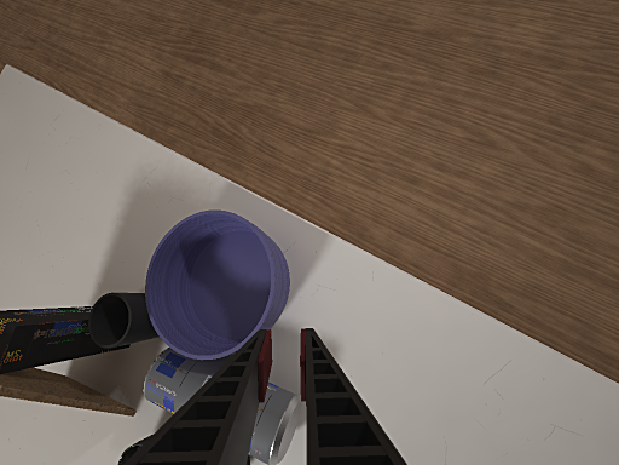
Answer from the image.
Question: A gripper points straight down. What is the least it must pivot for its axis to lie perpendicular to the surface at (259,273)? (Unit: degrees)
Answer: approximately 0°

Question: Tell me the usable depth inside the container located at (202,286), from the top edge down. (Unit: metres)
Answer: approximately 0.05 m

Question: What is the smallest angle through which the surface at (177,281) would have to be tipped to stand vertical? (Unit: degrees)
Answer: approximately 7°

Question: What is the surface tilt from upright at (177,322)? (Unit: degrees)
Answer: approximately 6°

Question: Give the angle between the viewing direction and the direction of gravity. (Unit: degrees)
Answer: approximately 19°

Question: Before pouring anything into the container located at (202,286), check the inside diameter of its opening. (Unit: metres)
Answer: approximately 0.12 m

